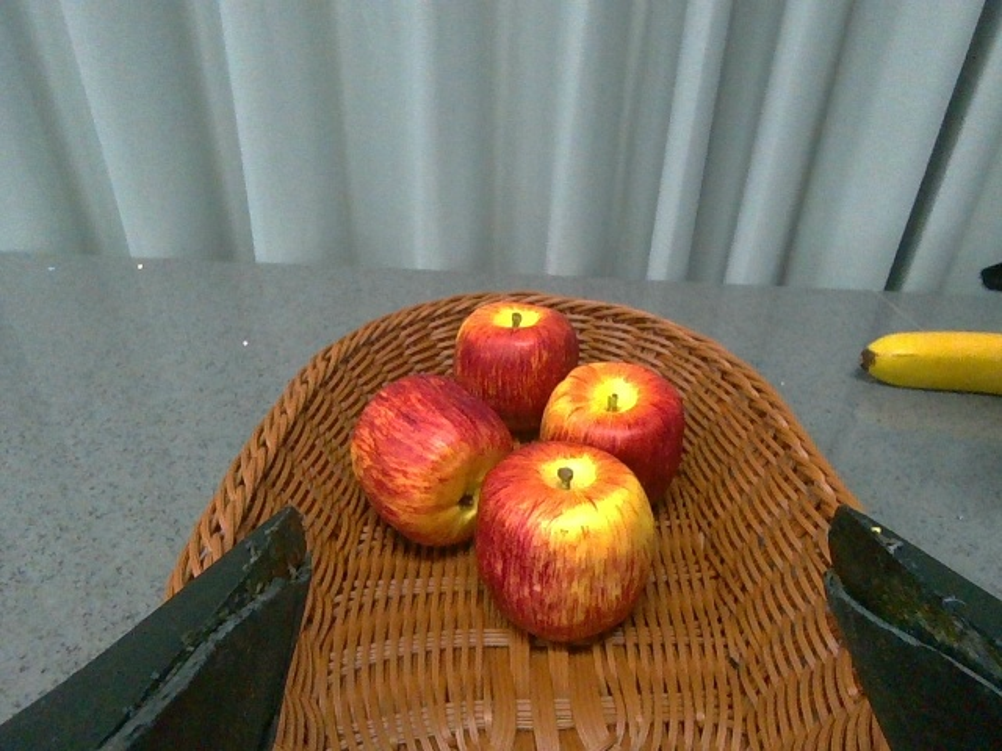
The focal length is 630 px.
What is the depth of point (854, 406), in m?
0.436
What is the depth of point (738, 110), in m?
0.587
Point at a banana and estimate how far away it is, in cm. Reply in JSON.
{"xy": [944, 360], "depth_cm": 44.0}
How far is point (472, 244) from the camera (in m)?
0.653
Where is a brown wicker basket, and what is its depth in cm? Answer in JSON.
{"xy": [728, 657], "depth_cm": 24.1}
